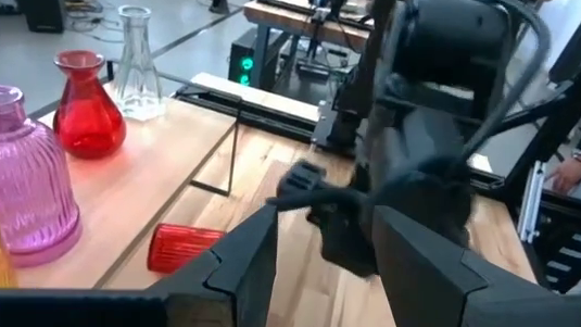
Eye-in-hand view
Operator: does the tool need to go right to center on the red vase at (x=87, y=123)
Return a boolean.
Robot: false
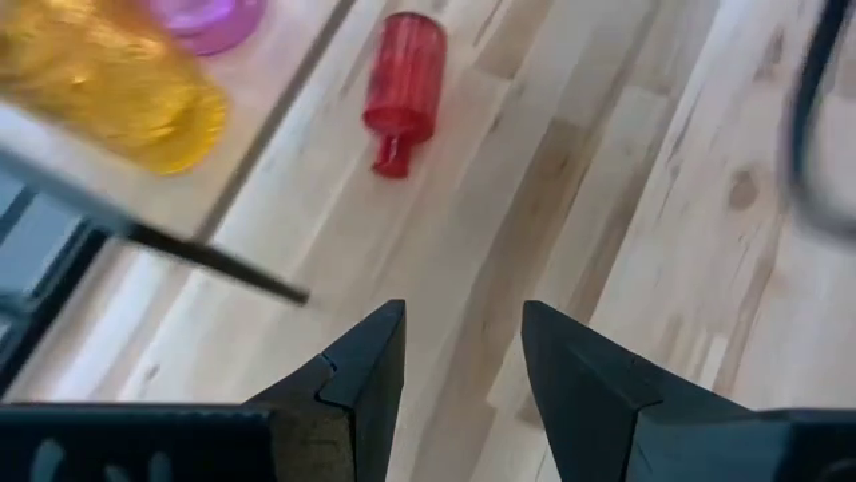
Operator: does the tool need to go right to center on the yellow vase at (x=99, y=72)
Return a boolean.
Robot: false
